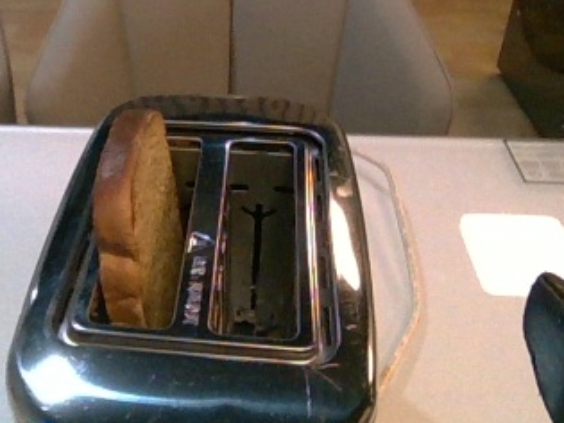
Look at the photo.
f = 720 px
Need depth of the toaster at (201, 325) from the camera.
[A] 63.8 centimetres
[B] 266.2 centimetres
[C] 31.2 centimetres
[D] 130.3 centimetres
C
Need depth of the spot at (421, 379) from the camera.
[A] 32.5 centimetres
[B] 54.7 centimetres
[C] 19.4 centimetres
B
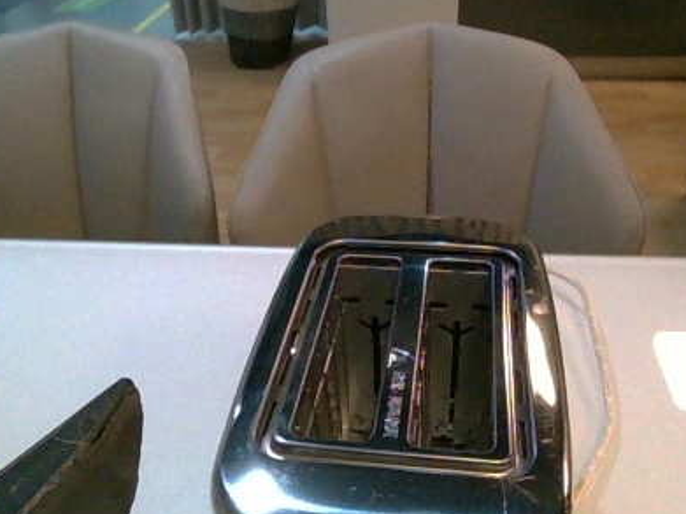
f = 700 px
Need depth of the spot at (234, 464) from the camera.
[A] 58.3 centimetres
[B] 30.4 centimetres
B
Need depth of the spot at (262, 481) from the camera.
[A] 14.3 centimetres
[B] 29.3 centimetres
B
